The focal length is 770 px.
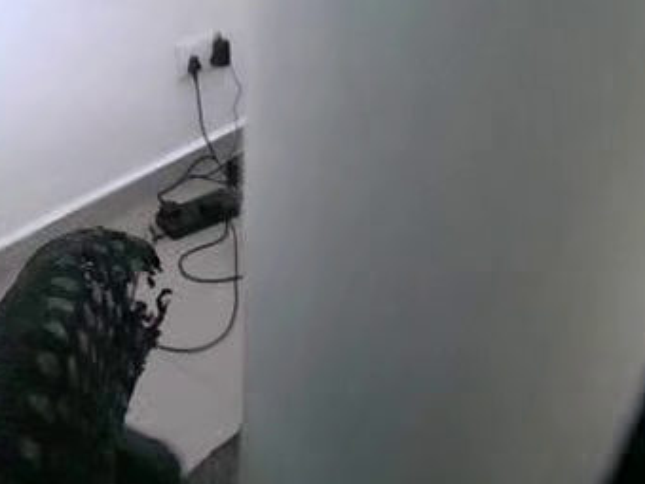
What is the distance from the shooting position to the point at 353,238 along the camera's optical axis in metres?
0.060

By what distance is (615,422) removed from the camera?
2.53 inches

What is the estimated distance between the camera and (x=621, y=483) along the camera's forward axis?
0.067 meters

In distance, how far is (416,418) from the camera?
6.1cm

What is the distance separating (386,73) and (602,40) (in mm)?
15

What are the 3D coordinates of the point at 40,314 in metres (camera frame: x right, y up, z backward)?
(-0.027, -0.007, -0.070)

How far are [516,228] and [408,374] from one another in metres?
0.014

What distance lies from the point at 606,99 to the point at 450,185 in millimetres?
12

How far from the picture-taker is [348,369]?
0.061 m

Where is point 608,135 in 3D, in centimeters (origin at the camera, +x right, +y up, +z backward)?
(2.1, 0.8, -5.7)

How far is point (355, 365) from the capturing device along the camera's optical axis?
6.1cm

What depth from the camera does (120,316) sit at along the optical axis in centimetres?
8.0

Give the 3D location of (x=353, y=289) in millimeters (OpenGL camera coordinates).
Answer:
(2, -4, -60)

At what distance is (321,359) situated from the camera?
62mm

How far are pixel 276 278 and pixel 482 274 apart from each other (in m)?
0.016

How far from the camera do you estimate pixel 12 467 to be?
0.195 feet
